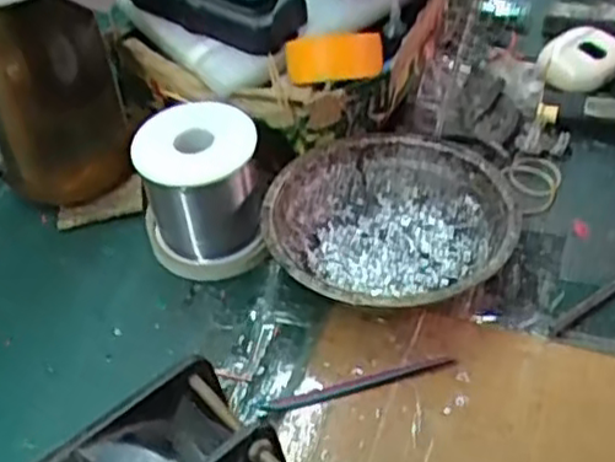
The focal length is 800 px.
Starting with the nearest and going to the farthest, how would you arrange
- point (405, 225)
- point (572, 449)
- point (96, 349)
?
point (572, 449) → point (96, 349) → point (405, 225)

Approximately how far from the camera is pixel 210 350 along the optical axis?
411mm

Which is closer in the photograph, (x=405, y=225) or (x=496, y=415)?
(x=496, y=415)

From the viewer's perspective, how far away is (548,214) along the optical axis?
460 millimetres

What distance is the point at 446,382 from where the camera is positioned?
0.38 metres

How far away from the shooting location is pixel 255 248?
1.442ft

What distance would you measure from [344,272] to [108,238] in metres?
0.15

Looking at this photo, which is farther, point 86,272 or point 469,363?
point 86,272

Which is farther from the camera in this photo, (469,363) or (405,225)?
(405,225)

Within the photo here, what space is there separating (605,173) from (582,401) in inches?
6.40

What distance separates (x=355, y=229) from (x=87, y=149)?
167mm

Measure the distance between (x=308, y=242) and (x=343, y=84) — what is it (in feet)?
0.30

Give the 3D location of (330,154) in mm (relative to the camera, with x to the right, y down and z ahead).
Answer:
(13, -43, 452)

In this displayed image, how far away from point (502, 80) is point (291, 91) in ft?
0.54

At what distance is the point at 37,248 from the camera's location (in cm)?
47.2

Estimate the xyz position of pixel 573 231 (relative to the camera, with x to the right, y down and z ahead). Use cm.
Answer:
(14.7, 0.0, 44.5)

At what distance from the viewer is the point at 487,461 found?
1.163 feet

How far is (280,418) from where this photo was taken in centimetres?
37.5

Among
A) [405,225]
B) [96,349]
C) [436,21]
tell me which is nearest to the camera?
[96,349]

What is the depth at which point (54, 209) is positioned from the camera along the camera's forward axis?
1.612ft

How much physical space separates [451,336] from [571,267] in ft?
0.27

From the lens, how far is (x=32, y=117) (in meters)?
0.46

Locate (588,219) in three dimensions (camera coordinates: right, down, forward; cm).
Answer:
(15.9, -0.7, 45.7)
